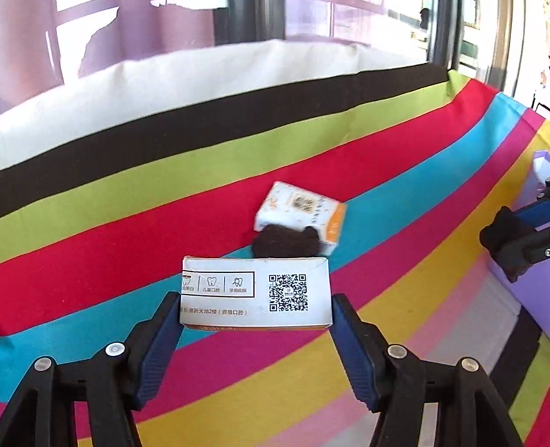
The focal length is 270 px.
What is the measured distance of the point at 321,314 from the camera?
0.121 metres

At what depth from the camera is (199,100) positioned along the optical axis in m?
0.235

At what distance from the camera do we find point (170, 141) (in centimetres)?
23.8

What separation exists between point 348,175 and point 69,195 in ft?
1.027

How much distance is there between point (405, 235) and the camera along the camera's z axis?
267mm

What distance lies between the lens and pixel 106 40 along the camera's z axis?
10.24 inches

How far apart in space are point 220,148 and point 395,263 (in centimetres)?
20.8

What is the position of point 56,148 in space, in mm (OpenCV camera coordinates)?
(-205, -73, 185)

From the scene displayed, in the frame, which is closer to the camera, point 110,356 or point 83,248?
point 110,356

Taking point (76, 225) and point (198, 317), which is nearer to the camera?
point (198, 317)

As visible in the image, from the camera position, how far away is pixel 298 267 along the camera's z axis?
12.6 centimetres

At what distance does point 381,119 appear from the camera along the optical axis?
350 millimetres

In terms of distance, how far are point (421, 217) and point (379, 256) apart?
96 mm

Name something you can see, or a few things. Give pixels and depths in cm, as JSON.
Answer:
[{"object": "tissue pack", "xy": [300, 209], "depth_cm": 24.8}, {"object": "white box", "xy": [255, 292], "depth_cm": 12.0}, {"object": "striped bench", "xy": [85, 196], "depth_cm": 20.6}]

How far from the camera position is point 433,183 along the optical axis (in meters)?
0.340

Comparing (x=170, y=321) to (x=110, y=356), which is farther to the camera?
(x=170, y=321)

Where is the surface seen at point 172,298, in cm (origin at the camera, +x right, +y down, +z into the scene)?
(-4.5, 3.3, 10.9)

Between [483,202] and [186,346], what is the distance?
43.3 cm
